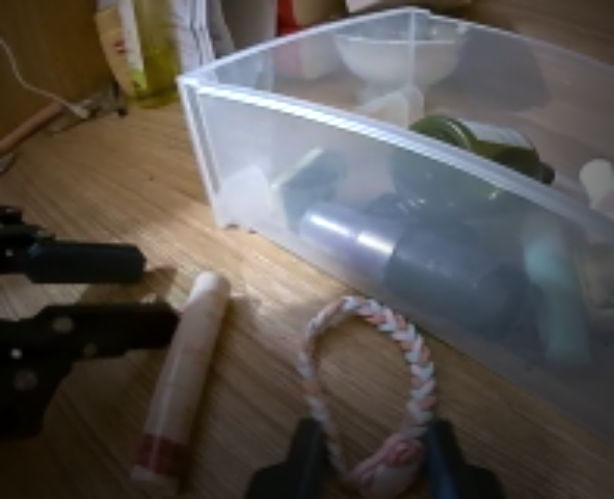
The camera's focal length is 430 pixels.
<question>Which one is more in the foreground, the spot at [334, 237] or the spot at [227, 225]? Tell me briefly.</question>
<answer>the spot at [334, 237]</answer>
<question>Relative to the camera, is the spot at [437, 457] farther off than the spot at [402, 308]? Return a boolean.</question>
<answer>false</answer>
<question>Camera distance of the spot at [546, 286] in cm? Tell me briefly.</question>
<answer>Somewhere near 9.5 centimetres.</answer>
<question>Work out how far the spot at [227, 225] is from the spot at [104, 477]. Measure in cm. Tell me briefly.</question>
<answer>12.9 centimetres or so.</answer>
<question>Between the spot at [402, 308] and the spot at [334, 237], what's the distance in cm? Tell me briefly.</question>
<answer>I get 3.6 centimetres.</answer>
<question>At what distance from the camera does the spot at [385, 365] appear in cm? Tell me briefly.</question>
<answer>Maybe 14.1 centimetres.</answer>
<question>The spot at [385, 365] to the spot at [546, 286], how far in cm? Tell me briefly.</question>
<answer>Straight line: 6.5 centimetres.</answer>
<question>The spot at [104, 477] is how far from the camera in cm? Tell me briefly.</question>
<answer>The camera is 11.9 centimetres from the spot at [104, 477].</answer>
